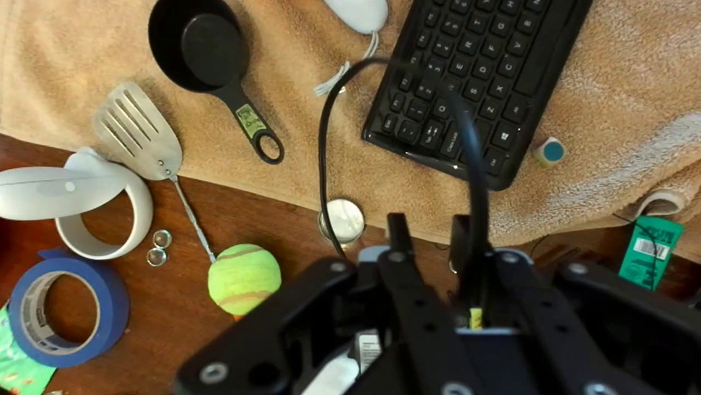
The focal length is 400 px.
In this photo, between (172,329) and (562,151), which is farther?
(172,329)

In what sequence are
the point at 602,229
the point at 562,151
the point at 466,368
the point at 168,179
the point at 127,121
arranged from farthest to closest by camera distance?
the point at 168,179
the point at 127,121
the point at 602,229
the point at 562,151
the point at 466,368

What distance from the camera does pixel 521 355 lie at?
8.8 centimetres

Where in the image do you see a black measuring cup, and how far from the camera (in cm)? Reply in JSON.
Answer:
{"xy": [213, 46], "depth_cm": 38.3}

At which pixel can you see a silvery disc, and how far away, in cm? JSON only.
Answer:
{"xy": [347, 218], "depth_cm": 37.9}

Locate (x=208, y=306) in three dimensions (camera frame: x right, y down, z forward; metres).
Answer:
(-0.143, 0.110, 0.408)

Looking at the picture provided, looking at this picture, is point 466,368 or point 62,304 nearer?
point 466,368

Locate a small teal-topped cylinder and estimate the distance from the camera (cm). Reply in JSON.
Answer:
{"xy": [551, 151], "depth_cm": 33.4}

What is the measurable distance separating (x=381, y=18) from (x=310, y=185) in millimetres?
160

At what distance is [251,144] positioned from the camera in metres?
0.356

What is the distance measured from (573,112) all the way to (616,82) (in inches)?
1.65

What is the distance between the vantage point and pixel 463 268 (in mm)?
151

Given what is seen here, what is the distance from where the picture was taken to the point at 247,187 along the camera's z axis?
1.290ft

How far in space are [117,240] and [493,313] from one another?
40.6 centimetres

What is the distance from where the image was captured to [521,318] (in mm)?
94

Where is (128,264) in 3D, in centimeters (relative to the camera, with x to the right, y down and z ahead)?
(-22.9, 6.9, 41.7)

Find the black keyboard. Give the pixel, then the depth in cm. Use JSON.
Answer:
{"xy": [505, 70], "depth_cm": 33.6}

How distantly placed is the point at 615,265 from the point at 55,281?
0.551 metres

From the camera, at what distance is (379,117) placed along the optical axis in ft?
1.135

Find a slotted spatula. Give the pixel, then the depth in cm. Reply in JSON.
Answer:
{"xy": [136, 131], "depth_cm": 38.4}

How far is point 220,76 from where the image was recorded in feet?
1.258

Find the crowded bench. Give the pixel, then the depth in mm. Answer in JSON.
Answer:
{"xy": [169, 312], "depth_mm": 415}

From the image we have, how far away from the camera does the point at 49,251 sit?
40.4cm
